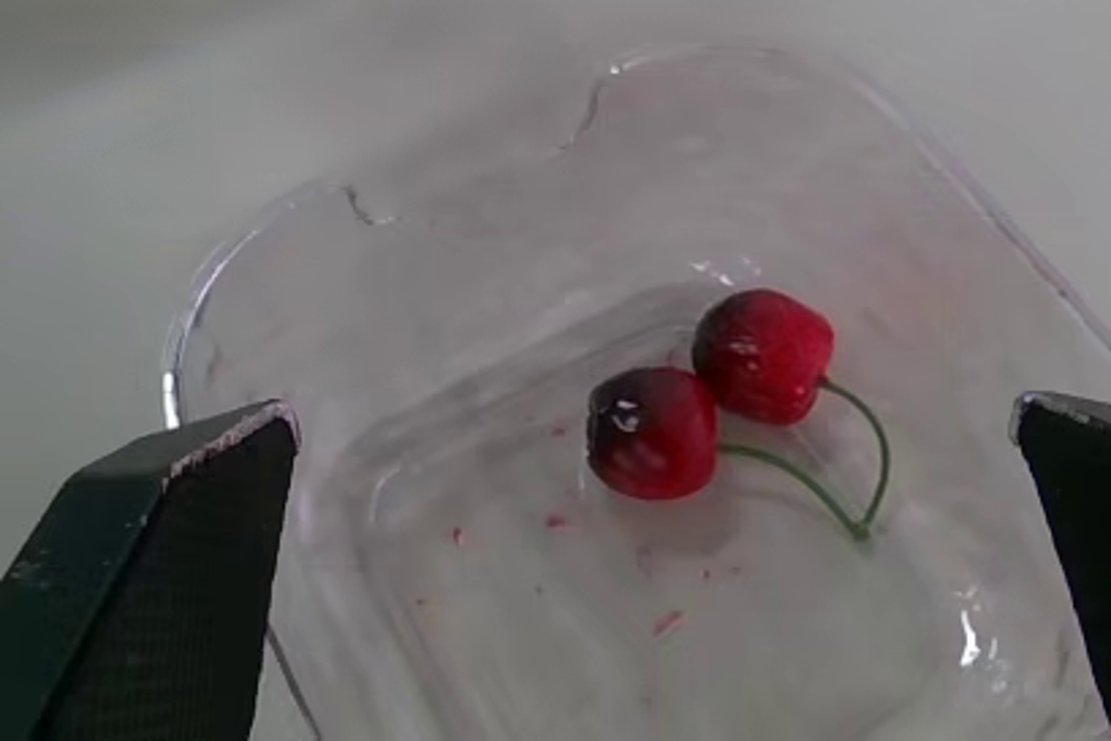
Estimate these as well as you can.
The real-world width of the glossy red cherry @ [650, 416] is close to 0.028 m.
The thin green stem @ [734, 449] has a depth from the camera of 0.250 m.
